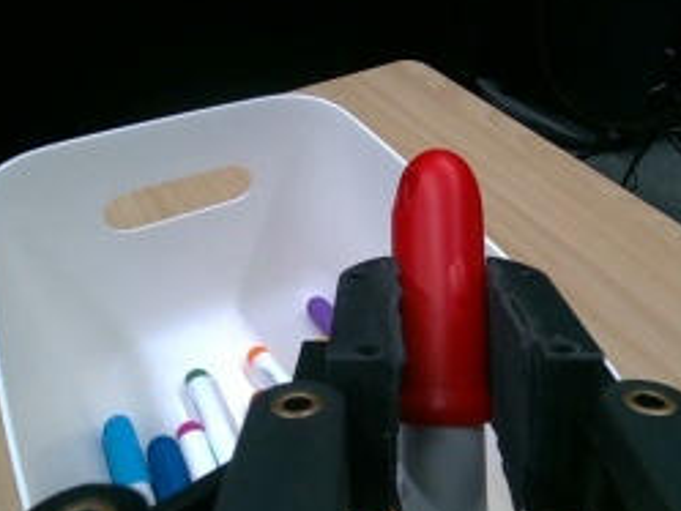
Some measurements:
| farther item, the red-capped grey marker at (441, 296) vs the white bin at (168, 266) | white bin |
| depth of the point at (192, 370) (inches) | 14.0 |
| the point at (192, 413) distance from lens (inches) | 13.6 |
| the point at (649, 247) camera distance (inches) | 18.0 |
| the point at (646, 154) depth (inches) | 67.0 |
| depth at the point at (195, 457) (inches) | 12.2 |
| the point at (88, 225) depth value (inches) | 12.6 |
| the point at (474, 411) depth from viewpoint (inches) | 3.6 |
